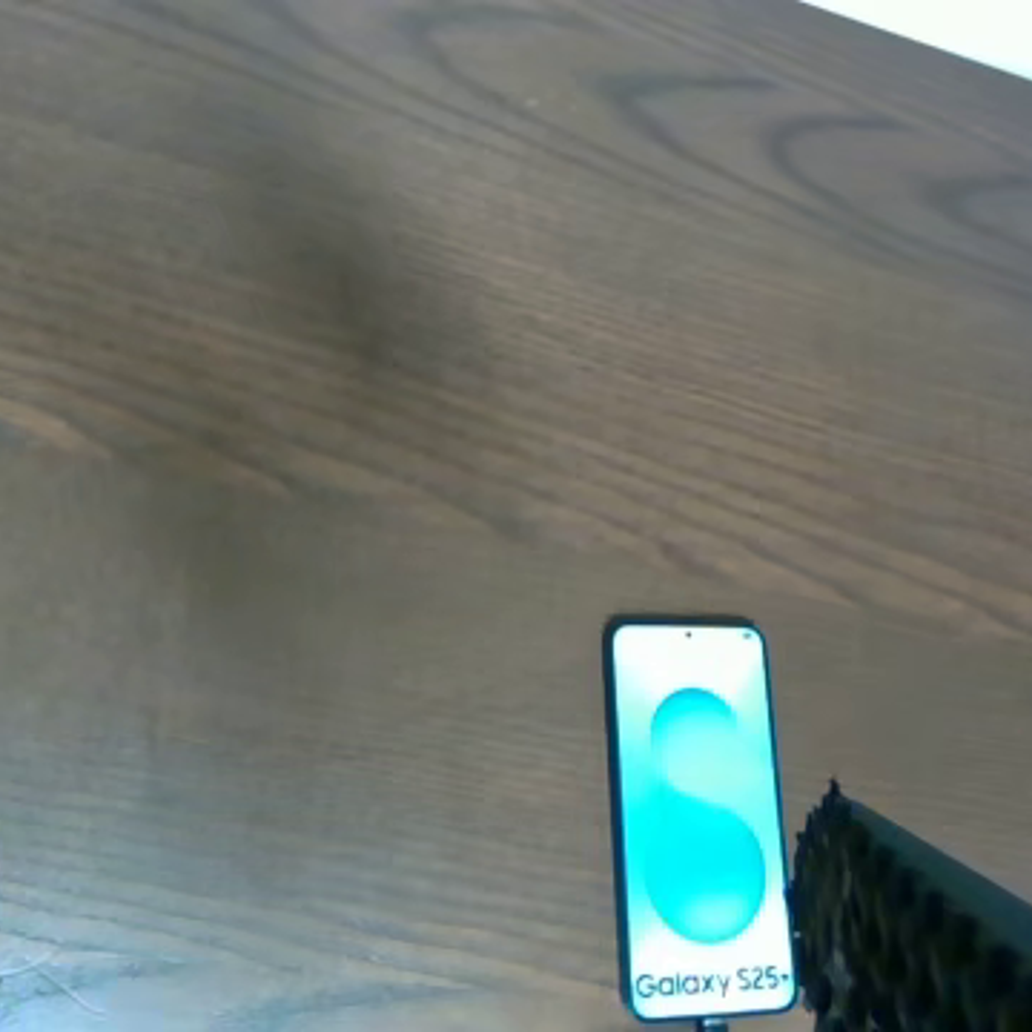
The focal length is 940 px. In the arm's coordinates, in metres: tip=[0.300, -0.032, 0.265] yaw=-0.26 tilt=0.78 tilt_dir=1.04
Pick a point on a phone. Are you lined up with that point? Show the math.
Phone: at (695, 775)
Where the gripper would land if it went straight down: (208, 802)
Offset right in the image ≈ 0.199 m
Offset up in the image ≈ 0.013 m
Image right, in the arm's axes = (cos(yaw), sin(yaw)) = (cos(-0.26), sin(-0.26)) = (0.966, -0.257)
Image up, in the arm's axes = (-sin(yaw), cos(yaw)) = (0.257, 0.966)
Move = offset right * image right + offset up * image up = 0.199 * (0.966, -0.257) + 0.013 * (0.257, 0.966) = (0.196, -0.039) m
Target = tip + move = (0.300, -0.032) + (0.196, -0.039) = (0.496, -0.071) m
Distance to move = sqrt(0.196^2 + (-0.039)^2) = 0.200 m
Lined up (within 0.02 m)? 0.200 >= 0.02, so no
